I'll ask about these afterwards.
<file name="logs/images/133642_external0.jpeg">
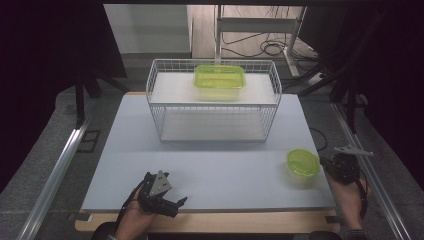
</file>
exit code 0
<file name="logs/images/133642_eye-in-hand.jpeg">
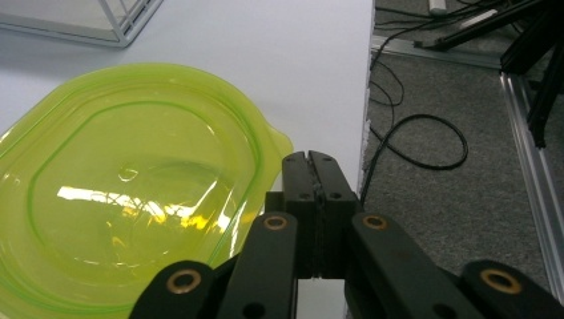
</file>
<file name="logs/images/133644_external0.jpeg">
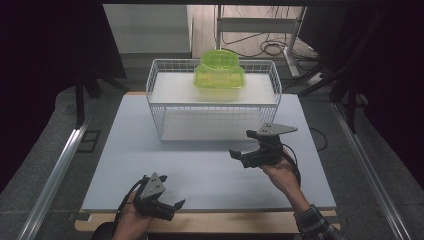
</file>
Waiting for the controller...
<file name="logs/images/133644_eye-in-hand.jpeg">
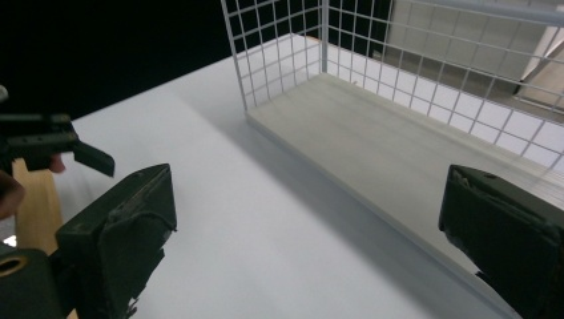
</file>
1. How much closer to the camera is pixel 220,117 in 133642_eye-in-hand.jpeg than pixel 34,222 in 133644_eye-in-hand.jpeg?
5.5 in.
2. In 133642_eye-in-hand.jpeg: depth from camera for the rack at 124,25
8.6 in.
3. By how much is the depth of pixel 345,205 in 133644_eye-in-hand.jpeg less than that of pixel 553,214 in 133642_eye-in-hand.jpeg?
22.5 in.
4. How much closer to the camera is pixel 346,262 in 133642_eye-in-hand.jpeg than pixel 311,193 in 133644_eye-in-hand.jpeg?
8.9 in.
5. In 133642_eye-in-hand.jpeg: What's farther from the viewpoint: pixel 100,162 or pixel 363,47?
Pixel 363,47.
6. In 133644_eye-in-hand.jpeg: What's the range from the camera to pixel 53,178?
14.2 in.
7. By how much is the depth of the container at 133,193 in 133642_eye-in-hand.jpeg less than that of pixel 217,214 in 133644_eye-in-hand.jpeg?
5.4 in.
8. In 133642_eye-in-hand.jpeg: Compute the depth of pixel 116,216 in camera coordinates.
5.9 in.
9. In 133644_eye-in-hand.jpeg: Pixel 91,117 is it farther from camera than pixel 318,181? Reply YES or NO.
YES.
